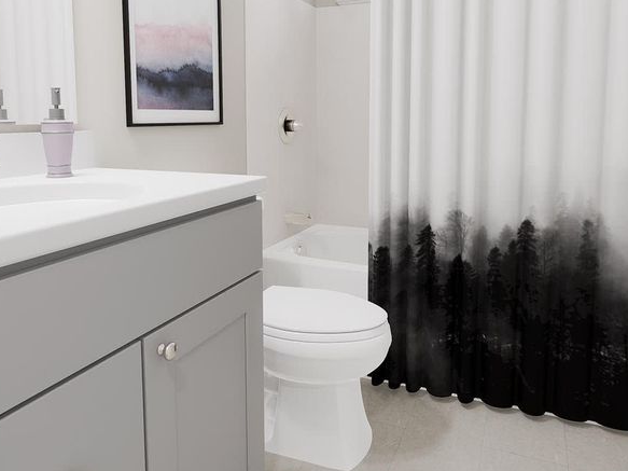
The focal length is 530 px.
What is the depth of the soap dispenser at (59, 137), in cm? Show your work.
Edge pixels: (57, 87), (57, 177)
True span ≈ 21.1 cm
Span in the image = 177 − 87 = 90 px
Depth = focal length × true span / span in the image = 530 × 21.1 / 90 = 124.3 cm
